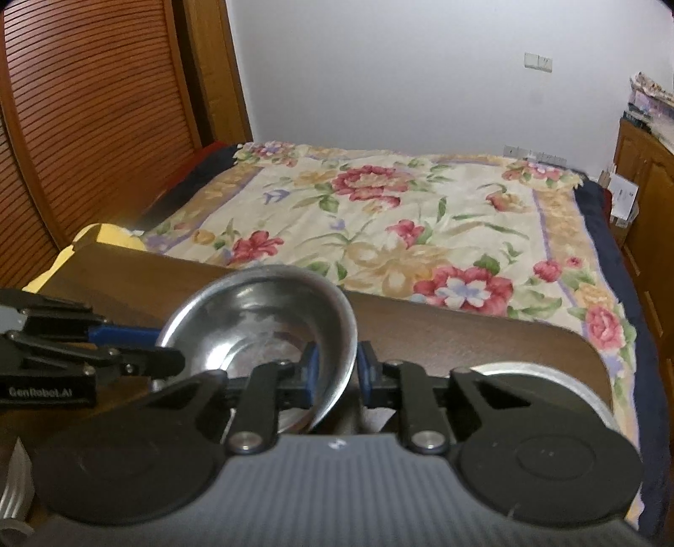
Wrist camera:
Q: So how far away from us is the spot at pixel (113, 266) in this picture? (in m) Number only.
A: 0.332
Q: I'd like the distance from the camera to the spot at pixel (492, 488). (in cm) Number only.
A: 3.9
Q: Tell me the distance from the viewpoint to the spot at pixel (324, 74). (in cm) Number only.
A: 168.1
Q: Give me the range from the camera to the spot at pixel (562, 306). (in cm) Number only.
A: 52.7
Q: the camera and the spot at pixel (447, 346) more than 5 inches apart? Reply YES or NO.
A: YES
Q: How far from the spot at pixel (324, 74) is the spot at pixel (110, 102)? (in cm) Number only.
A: 138.7
